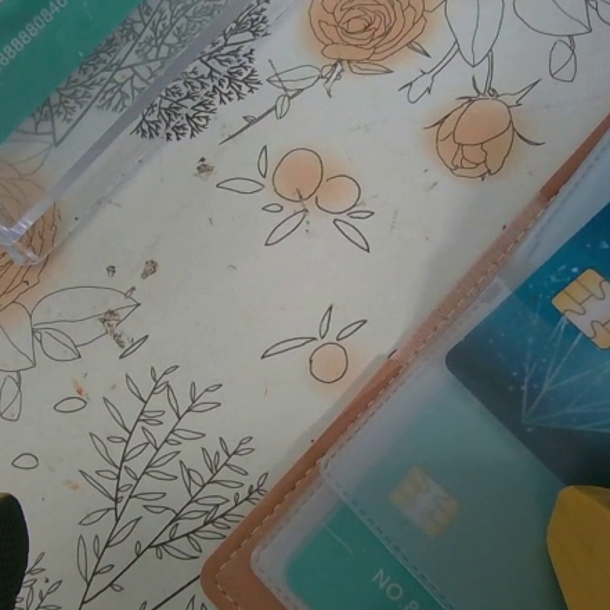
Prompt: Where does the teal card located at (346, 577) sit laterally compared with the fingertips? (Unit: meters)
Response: right by 0.011 m

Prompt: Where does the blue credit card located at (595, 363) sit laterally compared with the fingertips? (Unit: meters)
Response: right by 0.052 m

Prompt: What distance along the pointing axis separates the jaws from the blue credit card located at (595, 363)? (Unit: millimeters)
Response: around 10 mm

